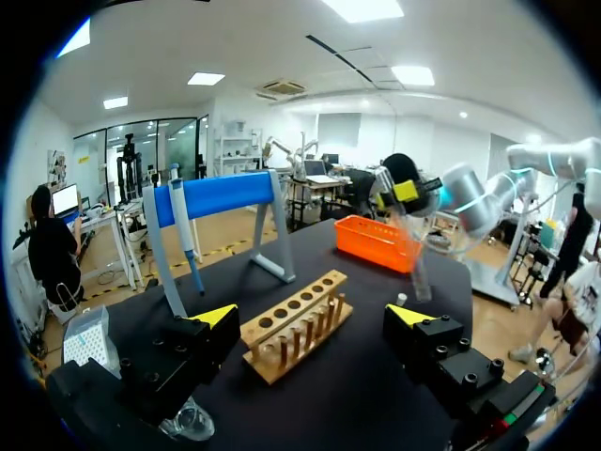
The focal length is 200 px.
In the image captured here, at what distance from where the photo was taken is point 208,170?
428.6cm

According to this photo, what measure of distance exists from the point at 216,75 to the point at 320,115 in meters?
3.98

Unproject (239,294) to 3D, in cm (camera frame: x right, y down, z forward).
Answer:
(-16.7, 14.0, 43.8)

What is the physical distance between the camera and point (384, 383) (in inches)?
9.65

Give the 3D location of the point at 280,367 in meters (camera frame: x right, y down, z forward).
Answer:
(-0.048, 0.209, 0.263)

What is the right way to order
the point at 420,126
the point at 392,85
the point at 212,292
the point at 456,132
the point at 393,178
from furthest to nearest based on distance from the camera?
1. the point at 420,126
2. the point at 456,132
3. the point at 392,85
4. the point at 212,292
5. the point at 393,178

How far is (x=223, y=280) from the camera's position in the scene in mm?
480

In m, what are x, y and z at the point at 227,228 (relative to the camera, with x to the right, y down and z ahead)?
(-1.206, -0.096, 2.739)

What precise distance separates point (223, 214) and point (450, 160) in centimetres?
511.8

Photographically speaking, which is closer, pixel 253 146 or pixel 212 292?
pixel 212 292

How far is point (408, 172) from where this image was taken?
32.2 centimetres

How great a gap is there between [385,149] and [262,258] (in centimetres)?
522.7

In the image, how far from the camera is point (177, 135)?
4.13m

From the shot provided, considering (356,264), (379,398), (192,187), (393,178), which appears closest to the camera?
(379,398)

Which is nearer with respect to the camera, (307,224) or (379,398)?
(379,398)

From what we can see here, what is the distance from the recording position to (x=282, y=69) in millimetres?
2479

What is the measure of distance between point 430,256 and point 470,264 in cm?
198.4

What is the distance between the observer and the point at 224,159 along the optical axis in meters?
4.07

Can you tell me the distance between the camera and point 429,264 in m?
0.62

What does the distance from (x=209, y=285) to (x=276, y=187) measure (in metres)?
0.30

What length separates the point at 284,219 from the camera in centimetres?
46.8

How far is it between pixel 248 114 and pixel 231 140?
0.89m

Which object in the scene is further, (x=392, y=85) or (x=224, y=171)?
(x=224, y=171)
